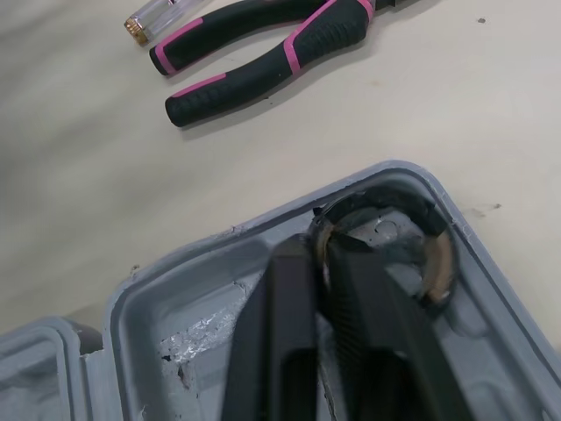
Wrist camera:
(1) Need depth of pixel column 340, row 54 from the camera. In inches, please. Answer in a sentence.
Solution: In this image, the depth of pixel column 340, row 54 is roughly 6.7 in.
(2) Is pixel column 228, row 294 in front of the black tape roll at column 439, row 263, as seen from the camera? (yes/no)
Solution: No.
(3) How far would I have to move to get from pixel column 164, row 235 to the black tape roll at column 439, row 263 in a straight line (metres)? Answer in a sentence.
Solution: The estimated distance from the black tape roll at column 439, row 263 to pixel column 164, row 235 is 0.110 m.
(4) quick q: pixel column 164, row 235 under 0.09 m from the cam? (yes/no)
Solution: No.
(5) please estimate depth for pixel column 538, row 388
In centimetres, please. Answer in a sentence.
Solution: In this image, the depth of pixel column 538, row 388 is roughly 9.3 cm.
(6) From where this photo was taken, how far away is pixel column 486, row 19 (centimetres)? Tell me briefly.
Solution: The depth of pixel column 486, row 19 is 16.1 cm.
